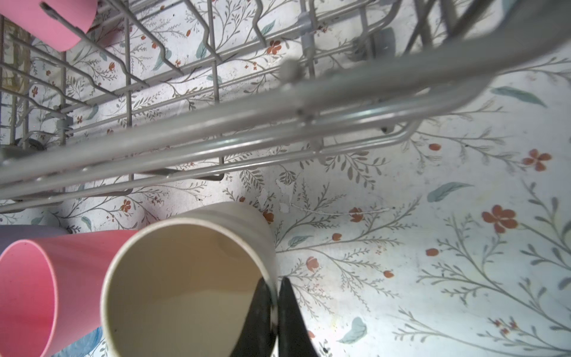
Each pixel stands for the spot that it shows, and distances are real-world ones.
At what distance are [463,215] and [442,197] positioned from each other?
0.018m

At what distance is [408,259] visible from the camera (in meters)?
0.160

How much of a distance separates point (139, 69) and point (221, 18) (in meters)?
0.128

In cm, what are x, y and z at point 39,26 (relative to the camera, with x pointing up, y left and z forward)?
(14.4, 24.6, 20.8)

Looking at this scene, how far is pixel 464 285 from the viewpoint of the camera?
0.149m

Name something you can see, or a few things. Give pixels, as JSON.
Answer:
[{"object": "dish rack", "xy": [340, 92]}, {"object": "beige cup", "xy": [185, 278]}]

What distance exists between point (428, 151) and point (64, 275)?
27.9cm

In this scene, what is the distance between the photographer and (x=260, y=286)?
82mm

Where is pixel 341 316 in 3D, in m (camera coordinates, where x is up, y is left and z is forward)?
(-0.115, -0.057, 0.171)

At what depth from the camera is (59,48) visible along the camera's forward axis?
232mm

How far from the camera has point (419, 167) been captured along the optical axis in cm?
16.3

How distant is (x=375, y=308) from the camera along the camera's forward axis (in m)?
0.164

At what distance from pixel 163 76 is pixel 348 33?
0.218 metres

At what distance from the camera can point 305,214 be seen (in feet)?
0.613

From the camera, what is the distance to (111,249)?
17.0cm

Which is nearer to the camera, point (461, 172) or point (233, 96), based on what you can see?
point (461, 172)

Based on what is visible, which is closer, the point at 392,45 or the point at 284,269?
the point at 392,45

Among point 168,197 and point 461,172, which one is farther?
point 168,197
